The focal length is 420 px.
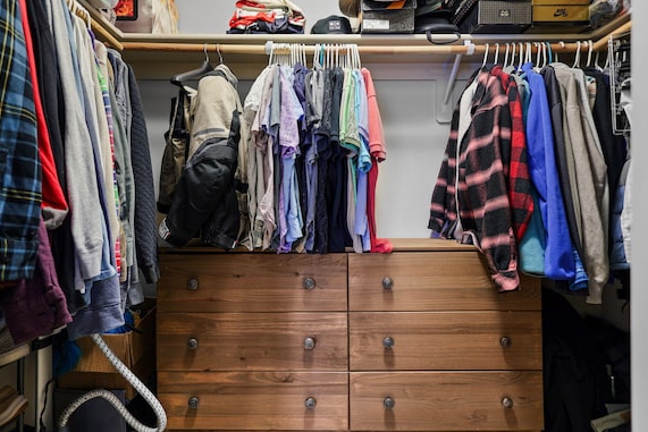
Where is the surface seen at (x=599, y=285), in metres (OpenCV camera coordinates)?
(0.88, 0.22, 1.38)

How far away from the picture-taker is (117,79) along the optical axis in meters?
1.24

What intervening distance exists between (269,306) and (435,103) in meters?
1.21

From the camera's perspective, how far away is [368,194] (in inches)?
59.6

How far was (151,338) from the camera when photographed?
1741 millimetres

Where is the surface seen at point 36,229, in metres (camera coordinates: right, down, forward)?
(-0.49, 0.02, 0.71)

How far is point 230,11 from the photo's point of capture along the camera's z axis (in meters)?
1.98

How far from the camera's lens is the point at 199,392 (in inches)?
60.0

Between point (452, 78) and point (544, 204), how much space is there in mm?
743

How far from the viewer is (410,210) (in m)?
2.03

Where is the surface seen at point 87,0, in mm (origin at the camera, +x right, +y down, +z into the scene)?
(-702, -641, 1233)

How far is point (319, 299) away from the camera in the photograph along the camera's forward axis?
1.54 m

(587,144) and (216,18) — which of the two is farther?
(216,18)

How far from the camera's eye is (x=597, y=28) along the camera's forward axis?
1.65 meters

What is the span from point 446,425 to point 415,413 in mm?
119

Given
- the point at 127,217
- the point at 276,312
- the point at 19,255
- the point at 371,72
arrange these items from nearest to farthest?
the point at 19,255, the point at 127,217, the point at 276,312, the point at 371,72

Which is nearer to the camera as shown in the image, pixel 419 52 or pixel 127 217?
pixel 127 217

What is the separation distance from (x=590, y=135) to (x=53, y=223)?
60.3 inches

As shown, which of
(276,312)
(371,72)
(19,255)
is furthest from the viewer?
(371,72)

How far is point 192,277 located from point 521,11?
5.24 ft

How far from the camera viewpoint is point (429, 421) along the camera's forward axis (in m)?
1.53

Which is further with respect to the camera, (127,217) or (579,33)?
(579,33)

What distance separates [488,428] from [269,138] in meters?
1.28
